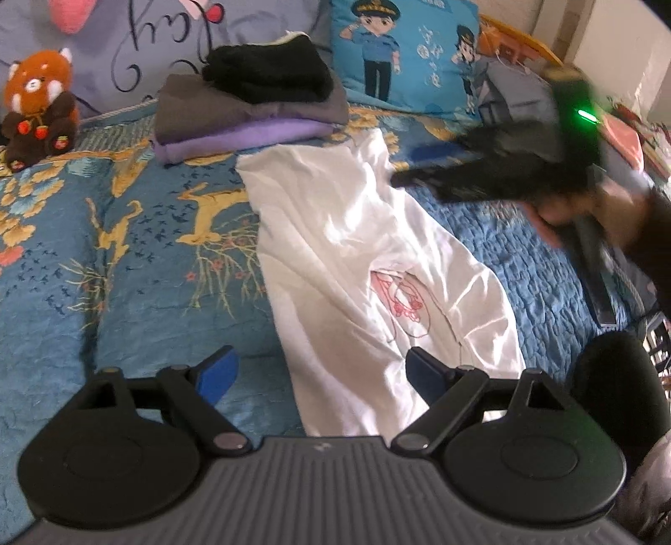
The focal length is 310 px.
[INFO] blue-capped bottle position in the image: No blue-capped bottle in this image
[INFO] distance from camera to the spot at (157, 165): 0.395 m
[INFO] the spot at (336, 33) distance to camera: 0.509 m
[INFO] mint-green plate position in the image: No mint-green plate visible
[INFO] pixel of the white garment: (361, 268)
